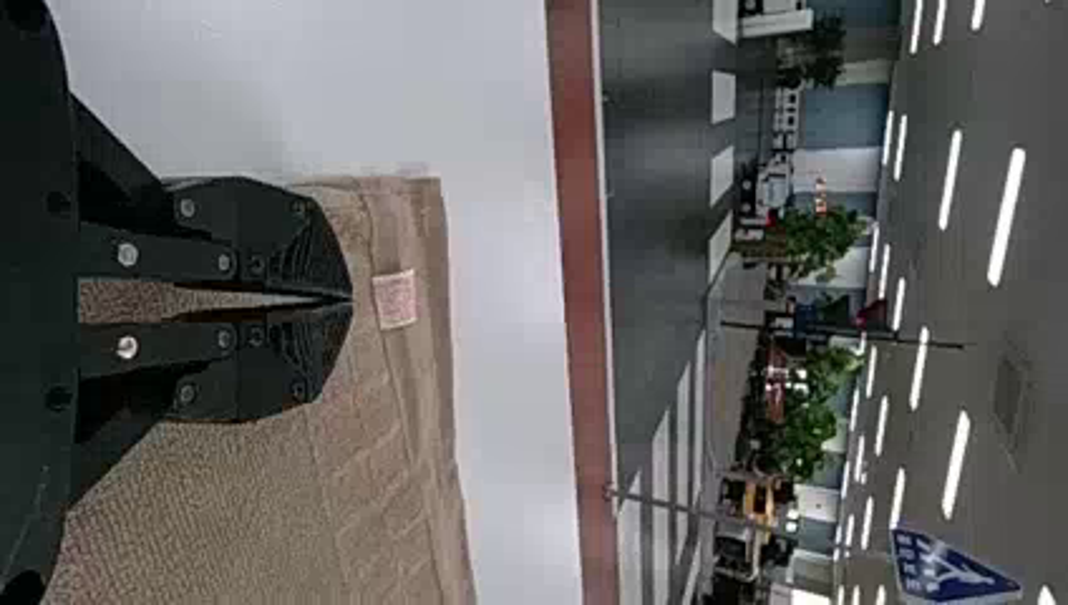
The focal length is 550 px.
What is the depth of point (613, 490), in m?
3.42
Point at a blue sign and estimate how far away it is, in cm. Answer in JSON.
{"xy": [943, 576], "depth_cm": 261.6}
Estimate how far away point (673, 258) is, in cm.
474.9
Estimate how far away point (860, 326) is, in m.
5.81
